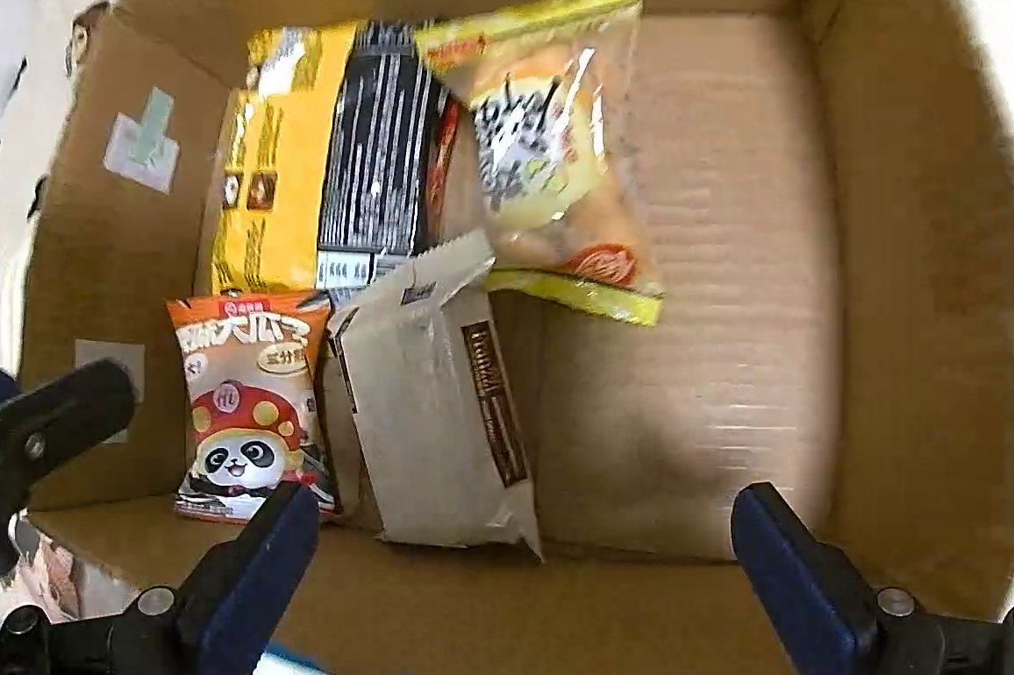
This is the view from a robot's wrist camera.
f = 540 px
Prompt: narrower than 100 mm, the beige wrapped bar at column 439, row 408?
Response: Yes

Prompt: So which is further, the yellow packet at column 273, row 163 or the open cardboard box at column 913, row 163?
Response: The yellow packet

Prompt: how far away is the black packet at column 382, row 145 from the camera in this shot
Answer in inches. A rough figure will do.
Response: 8 in

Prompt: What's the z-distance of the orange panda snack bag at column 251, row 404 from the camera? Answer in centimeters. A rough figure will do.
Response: 20 cm

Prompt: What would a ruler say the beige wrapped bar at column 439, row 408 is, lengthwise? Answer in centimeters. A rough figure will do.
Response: 10 cm

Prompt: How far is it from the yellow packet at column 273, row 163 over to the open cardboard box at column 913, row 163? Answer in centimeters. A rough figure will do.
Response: 23 cm

